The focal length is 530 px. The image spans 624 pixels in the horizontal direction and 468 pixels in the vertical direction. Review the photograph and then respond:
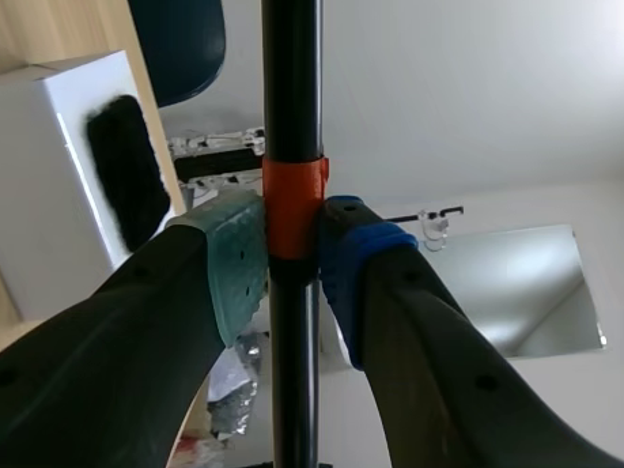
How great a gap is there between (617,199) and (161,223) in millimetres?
2762

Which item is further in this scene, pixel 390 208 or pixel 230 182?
pixel 390 208

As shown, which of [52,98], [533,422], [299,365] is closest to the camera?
[533,422]

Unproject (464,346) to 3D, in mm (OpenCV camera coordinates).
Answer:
(20, 15, 69)

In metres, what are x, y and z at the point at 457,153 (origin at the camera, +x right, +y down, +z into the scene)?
(0.647, -0.360, 2.317)

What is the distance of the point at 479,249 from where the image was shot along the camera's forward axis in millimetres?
2684

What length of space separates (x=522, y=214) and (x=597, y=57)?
3.422 ft

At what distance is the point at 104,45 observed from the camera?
0.51 m

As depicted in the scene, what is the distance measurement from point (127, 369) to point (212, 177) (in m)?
2.13

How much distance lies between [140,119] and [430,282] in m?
0.34

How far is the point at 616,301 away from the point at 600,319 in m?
0.12

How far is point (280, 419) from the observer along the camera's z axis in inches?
5.15

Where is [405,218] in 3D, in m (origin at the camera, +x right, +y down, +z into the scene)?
(0.479, -0.081, 2.696)

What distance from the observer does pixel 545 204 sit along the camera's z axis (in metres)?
2.65

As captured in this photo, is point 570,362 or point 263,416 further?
point 263,416

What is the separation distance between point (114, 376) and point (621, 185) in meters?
3.03

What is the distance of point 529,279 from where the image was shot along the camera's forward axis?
260.6 cm

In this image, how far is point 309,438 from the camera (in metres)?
0.13

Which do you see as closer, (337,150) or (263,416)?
(337,150)

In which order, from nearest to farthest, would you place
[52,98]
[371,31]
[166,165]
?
[52,98]
[166,165]
[371,31]

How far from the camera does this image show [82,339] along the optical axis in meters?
0.07

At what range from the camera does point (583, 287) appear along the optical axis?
8.326ft

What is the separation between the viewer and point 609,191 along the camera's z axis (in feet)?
8.59
